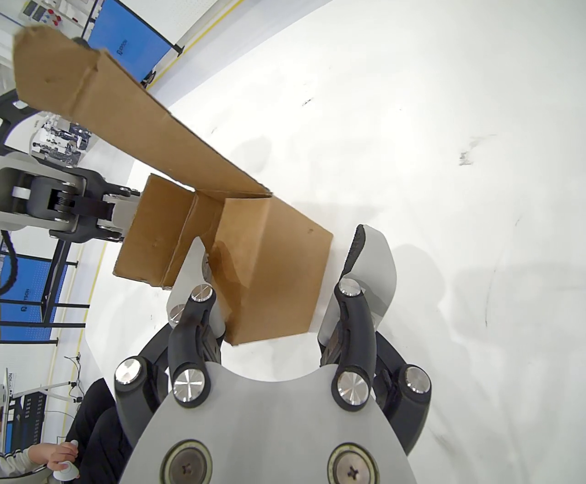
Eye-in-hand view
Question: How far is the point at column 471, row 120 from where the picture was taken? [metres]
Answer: 0.132 metres or so.

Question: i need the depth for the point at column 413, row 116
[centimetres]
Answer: About 15.7 centimetres.

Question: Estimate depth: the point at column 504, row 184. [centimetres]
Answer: The point at column 504, row 184 sits about 11.4 centimetres away.

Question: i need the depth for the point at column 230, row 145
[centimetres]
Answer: Maybe 30.9 centimetres.

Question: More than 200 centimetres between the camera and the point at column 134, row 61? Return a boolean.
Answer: true

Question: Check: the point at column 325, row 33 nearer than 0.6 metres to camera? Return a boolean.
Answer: true

